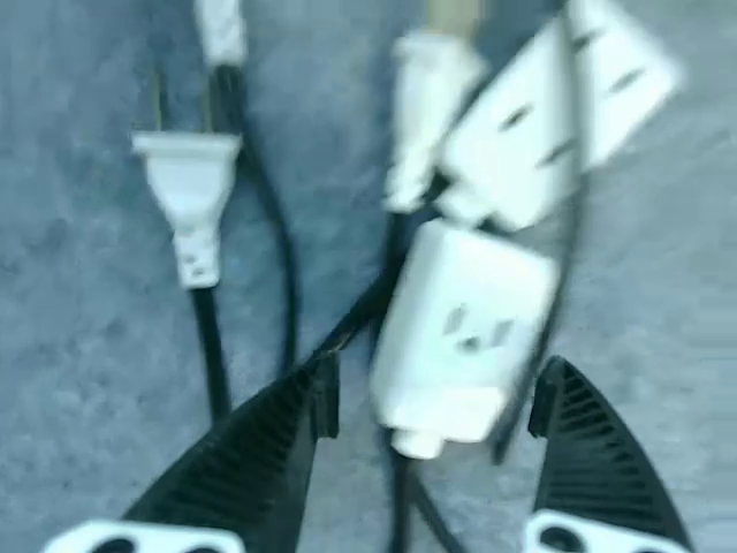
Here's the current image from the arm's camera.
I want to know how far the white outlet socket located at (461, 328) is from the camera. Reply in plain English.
The depth is 114 millimeters.

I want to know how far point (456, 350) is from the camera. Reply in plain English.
The depth is 115 millimeters.

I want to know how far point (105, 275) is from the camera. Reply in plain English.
The depth is 137 millimeters.

